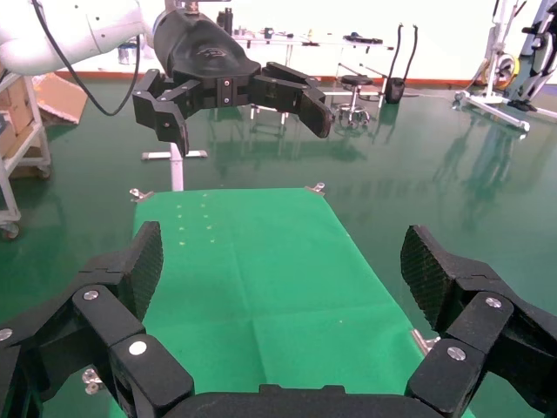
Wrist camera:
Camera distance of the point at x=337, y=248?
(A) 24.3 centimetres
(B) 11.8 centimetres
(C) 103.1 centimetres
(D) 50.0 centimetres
C
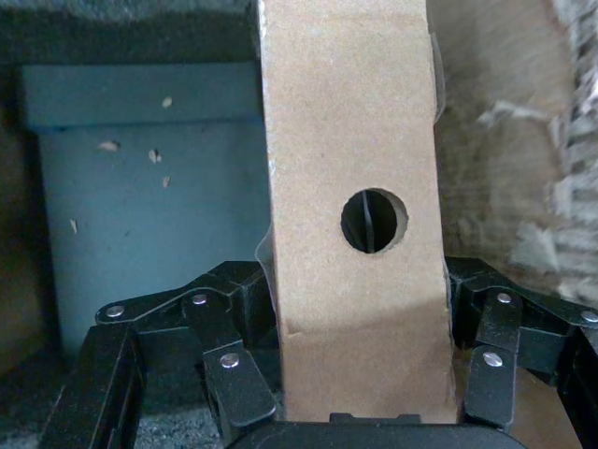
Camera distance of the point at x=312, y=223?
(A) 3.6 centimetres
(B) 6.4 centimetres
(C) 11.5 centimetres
C
